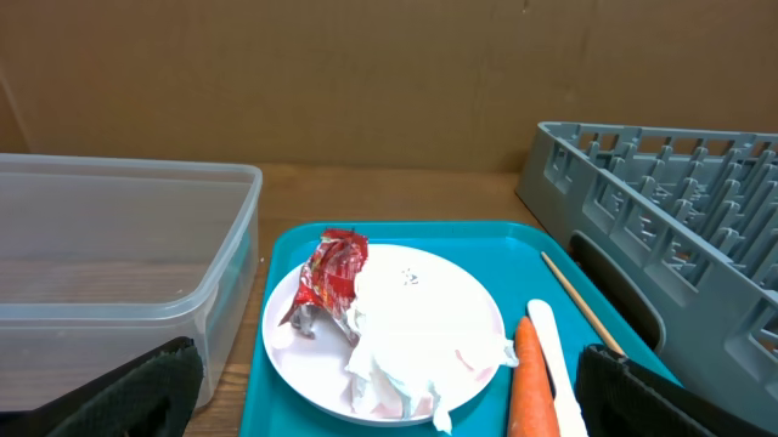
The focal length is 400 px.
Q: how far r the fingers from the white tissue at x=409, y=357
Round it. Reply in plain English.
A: The Euclidean distance from the gripper fingertips to the white tissue at x=409, y=357 is 16 cm.
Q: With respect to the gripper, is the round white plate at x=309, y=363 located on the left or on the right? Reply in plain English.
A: In this image, the round white plate sits on the gripper's left.
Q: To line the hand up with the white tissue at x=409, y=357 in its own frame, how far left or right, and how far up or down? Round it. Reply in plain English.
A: To line the gripper up with the white tissue at x=409, y=357 in its own frame, it should move 1 cm right and 12 cm down.
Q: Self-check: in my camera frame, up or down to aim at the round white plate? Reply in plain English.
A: Pointing the TCP at the round white plate means moving it in the image down.
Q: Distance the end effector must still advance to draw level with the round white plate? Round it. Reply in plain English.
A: Along the gripper's pointing direction, the round white plate lies ahead of the fingertips by 14 cm.
